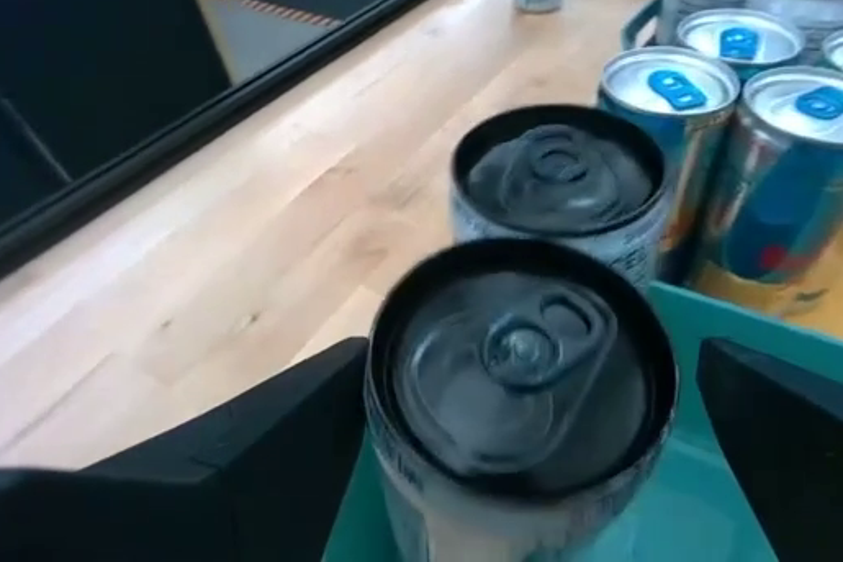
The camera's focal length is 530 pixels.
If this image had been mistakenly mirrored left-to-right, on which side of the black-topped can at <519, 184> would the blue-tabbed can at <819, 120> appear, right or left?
Left.

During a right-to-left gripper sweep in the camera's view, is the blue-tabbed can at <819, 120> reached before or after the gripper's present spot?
Before.

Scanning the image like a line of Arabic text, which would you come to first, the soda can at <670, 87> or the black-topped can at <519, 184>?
The soda can.

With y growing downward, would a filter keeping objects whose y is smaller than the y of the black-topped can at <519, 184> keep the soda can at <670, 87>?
Yes.

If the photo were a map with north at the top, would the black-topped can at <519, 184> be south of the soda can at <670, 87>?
Yes.

